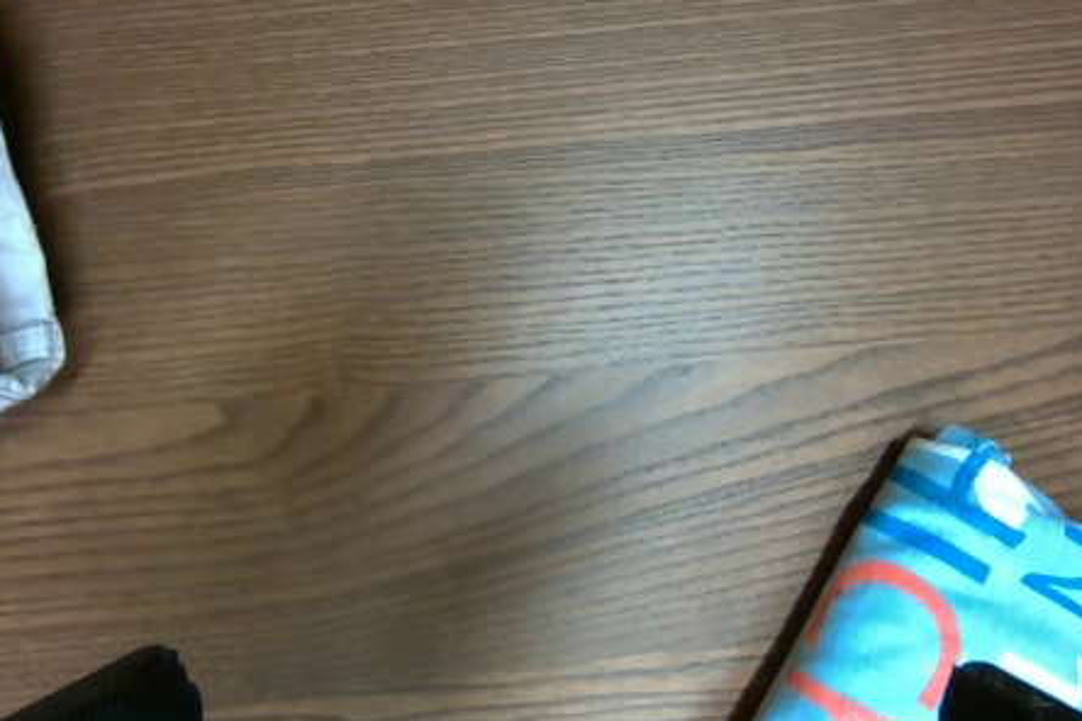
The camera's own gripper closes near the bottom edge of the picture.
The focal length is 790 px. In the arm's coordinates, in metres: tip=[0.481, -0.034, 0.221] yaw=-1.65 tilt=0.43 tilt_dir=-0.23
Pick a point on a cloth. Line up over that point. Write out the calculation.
Cloth: pixel (973, 580)
Where the gripper would land: (526, 476)
Offset right in the picture: about 0.167 m
Offset up in the picture: about -0.035 m
Picture right, in the arm's axes = (cos(yaw), sin(yaw)) = (cos(-1.65), sin(-1.65)) = (-0.079, -0.997)
Picture up, in the arm's axes = (-sin(yaw), cos(yaw)) = (0.997, -0.079)
Move = offset right * picture right + offset up * picture up = 0.167 * (-0.079, -0.997) + (-0.035) * (0.997, -0.079) = (-0.048, -0.164) m
New position = tip + move = (0.481, -0.034) + (-0.048, -0.164) = (0.433, -0.198) m
Length of the move = sqrt((-0.048)^2 + (-0.164)^2) = 0.171 m
Lined up before moving (within 0.02 m)? 0.171 >= 0.02, so no
